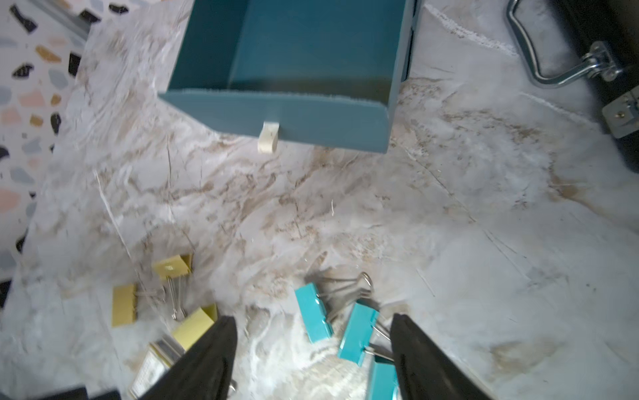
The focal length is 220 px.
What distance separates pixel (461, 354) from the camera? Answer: roughly 199 mm
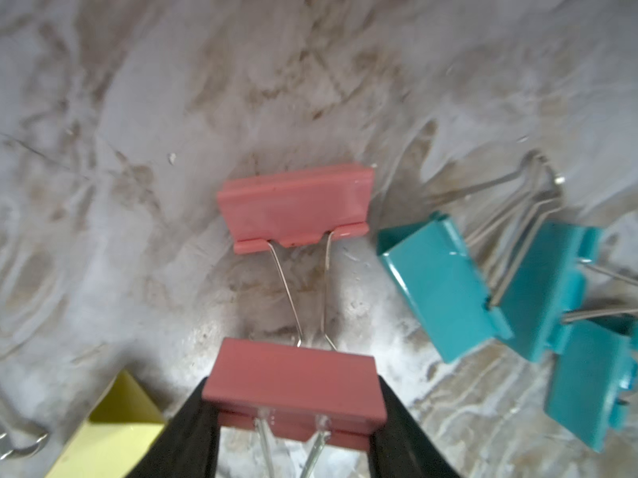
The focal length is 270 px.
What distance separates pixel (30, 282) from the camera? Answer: roughly 95 mm
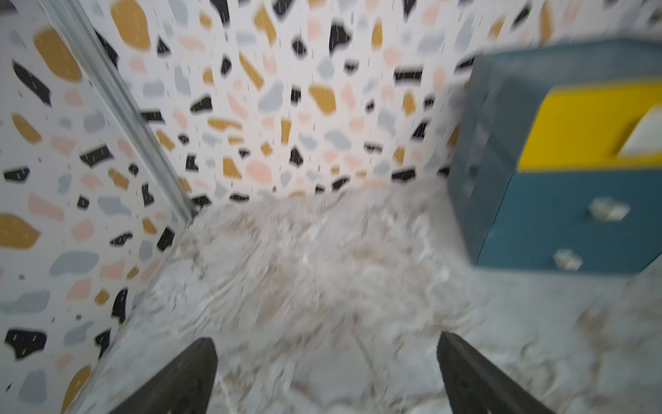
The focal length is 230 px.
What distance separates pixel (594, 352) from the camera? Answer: roughly 237 mm
